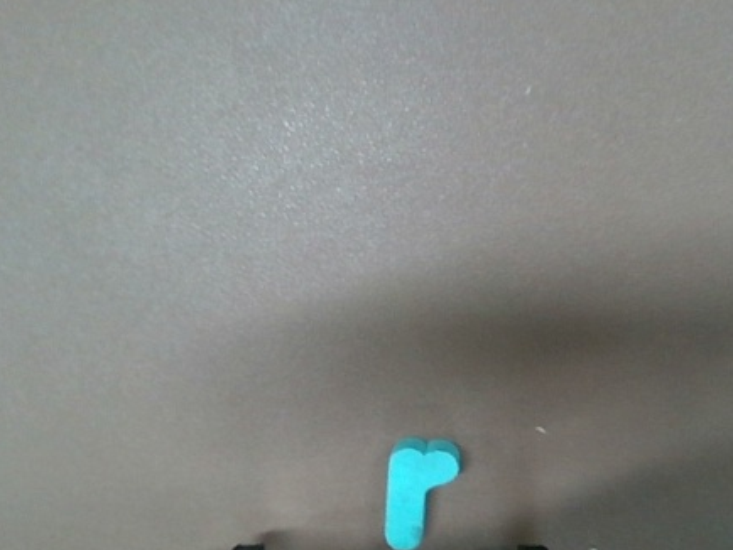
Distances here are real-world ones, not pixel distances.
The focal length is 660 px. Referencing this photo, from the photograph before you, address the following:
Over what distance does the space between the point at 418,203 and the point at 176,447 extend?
8.3 centimetres

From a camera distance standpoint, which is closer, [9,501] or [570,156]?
[570,156]

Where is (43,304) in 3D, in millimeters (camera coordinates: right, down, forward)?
(-76, 7, 163)

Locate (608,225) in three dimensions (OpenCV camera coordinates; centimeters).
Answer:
(5.5, -1.1, 14.5)

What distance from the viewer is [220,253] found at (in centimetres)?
15.7

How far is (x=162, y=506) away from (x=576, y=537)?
0.334 feet

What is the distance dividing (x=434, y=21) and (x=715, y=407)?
10.9 cm

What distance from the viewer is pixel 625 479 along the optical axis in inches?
5.81

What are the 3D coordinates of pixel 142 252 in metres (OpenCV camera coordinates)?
(-0.052, -0.005, 0.159)

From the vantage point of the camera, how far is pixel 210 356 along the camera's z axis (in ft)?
0.520

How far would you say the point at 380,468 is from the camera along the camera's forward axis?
0.508 ft

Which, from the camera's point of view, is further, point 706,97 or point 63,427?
point 63,427

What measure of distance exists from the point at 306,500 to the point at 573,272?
0.276 ft

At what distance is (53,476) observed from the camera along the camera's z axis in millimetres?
165

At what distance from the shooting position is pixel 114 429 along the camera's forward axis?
16.3 cm

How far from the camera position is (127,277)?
16.0 cm

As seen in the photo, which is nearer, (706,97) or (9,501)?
(706,97)

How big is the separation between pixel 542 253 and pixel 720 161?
0.145 ft

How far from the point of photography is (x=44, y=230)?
0.530 feet

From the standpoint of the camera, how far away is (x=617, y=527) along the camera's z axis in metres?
0.148
